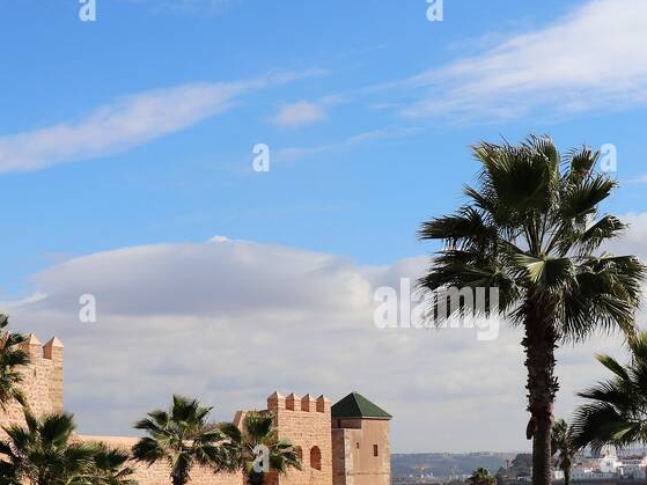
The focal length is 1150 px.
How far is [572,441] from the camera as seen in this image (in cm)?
1988

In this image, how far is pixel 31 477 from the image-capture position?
24314 millimetres

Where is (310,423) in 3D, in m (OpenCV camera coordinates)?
(-0.53, 7.37, 46.76)

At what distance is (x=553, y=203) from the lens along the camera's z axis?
637 inches

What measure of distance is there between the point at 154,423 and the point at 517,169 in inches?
688

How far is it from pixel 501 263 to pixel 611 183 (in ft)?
6.29

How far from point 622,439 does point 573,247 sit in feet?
15.0

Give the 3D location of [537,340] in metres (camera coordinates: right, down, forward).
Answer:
(3.01, 1.37, 15.96)

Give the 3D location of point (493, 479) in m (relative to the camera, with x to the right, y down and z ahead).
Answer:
(11.30, 15.77, 74.96)

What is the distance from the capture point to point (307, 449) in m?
46.0

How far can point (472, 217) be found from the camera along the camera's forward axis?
54.3ft

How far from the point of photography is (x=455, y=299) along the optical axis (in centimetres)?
1612

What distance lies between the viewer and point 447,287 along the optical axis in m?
16.2

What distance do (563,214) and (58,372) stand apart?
944 inches

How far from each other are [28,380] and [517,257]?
22.8 metres

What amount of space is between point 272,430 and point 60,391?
6704 millimetres

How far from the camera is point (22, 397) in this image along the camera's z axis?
29872 mm

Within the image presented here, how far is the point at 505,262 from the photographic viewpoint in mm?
16091

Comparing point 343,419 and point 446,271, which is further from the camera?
point 343,419

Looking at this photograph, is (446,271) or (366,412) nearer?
(446,271)
